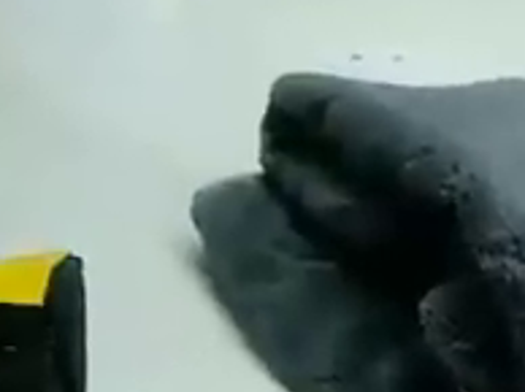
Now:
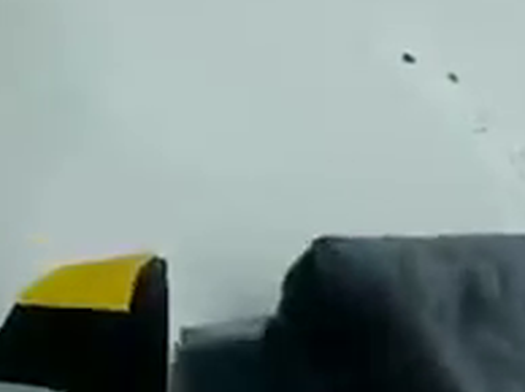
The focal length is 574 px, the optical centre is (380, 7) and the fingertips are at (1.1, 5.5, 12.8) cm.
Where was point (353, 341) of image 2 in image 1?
[343, 145]
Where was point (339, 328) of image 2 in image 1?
[324, 136]
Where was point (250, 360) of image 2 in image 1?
[255, 193]
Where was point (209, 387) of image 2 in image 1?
[222, 225]
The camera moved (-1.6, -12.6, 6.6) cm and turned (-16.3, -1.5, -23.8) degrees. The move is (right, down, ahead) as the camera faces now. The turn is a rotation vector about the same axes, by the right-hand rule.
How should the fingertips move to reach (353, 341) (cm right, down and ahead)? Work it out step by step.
Match in image 1: (343, 145)
Lens distortion: too large to triangulate
Depth by eye ≈ 14.6 cm
Right of the camera ≈ -0.8 cm
Down from the camera ≈ 9.7 cm
From the fingertips = (right, down, depth) − fingertips = (-0.8, 9.7, 14.6) − (1.1, 5.5, 12.8) = (-1.9, 4.2, 1.8) cm
Would closing now pinch that exact spot? no
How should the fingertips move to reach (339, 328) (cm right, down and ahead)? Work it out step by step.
Match in image 1: (324, 136)
Lens distortion: too large to triangulate
Depth by eye ≈ 15.1 cm
Right of the camera ≈ -1.2 cm
Down from the camera ≈ 9.5 cm
From the fingertips = (right, down, depth) − fingertips = (-1.2, 9.5, 15.1) − (1.1, 5.5, 12.8) = (-2.3, 4.0, 2.3) cm
Would closing now pinch that exact spot? no
